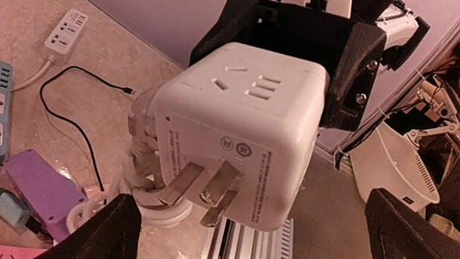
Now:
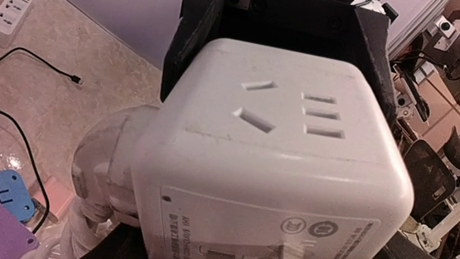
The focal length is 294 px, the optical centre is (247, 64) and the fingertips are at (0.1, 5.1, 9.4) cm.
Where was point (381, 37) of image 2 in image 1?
[364, 47]
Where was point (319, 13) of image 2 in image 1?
[329, 27]
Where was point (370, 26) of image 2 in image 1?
[358, 37]
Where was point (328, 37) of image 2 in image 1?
[337, 49]
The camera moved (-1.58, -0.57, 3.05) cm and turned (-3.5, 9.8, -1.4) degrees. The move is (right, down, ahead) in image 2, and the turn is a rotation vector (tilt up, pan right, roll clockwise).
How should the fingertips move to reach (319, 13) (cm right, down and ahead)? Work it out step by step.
Match in image 1: (329, 27)
Lens distortion: small
Corrected for the turn = (329, 27) rotated by (3.5, -9.8, 1.4) degrees = (278, 11)
Disparity in x = 278 - 319 = -41 px
Pixels from centre = 278 - 247 = 31 px
Depth = (focal length × move right - pixels from centre × move ahead) / disparity = (294 × (-1.58) - 31 × 3.05) / (-41) = (-464.52 - 94.55) / (-41) = -559.07 / (-41) = 13.6 cm
Right of the camera = (x - centre x) × depth / focal length = (319 - 247) × 13.6 / 294 = 3.3 cm
Down from the camera = (y - centre y) × depth / focal length = (13 - 64) × 13.6 / 294 = -2.4 cm
Offset = (right, down, depth) - fingertips = (3.3, -2.4, 13.6) - (0.1, 5.1, 9.4) = (3.2, -7.5, 4.2) cm
Between the fingers? no
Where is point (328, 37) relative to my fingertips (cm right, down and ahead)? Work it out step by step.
Match in image 1: (337, 49)
Lens distortion: small
Corrected for the turn = (337, 49) rotated by (3.5, -9.8, 1.4) degrees = (285, 33)
Disparity in x = 285 - 328 = -43 px
Pixels from centre = 285 - 247 = 38 px
Depth = (focal length × move right - pixels from centre × move ahead) / disparity = (294 × (-1.58) - 38 × 3.05) / (-43) = (-464.52 - 115.9) / (-43) = -580.42 / (-43) = 13.5 cm
Right of the camera = (x - centre x) × depth / focal length = (328 - 247) × 13.5 / 294 = 3.7 cm
Down from the camera = (y - centre y) × depth / focal length = (37 - 64) × 13.5 / 294 = -1.2 cm
Offset = (right, down, depth) - fingertips = (3.7, -1.2, 13.5) - (0.1, 5.1, 9.4) = (3.6, -6.3, 4.1) cm
Between the fingers? no
